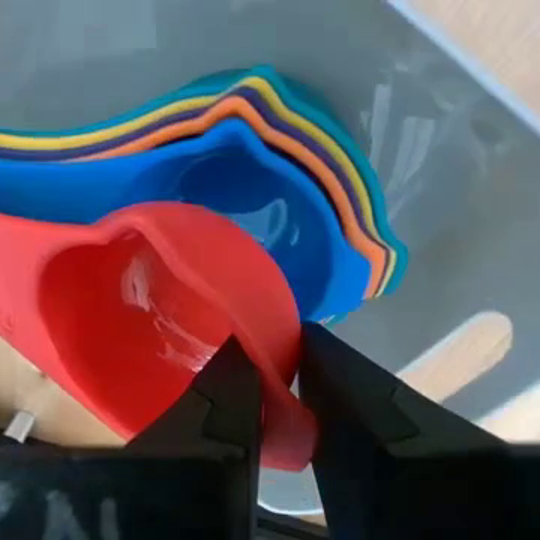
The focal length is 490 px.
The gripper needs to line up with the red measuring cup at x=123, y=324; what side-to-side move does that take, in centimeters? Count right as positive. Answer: -3.8
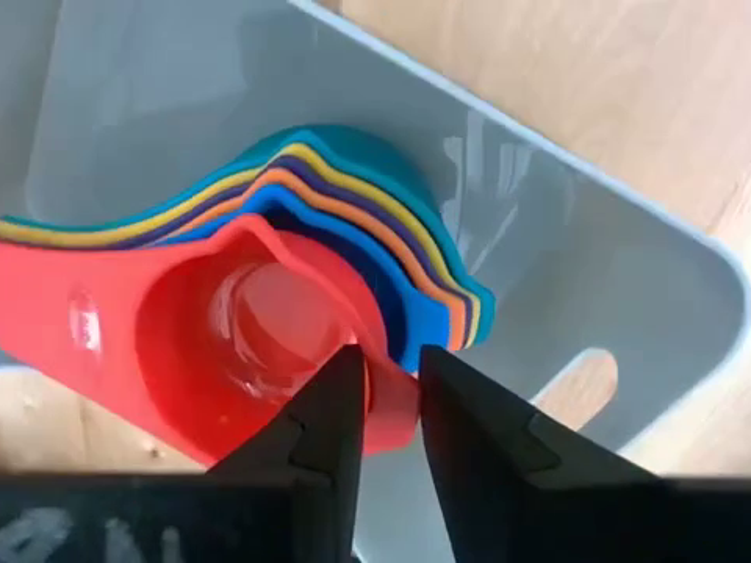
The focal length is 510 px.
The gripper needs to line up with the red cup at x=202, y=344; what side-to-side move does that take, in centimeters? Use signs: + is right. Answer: -4.8
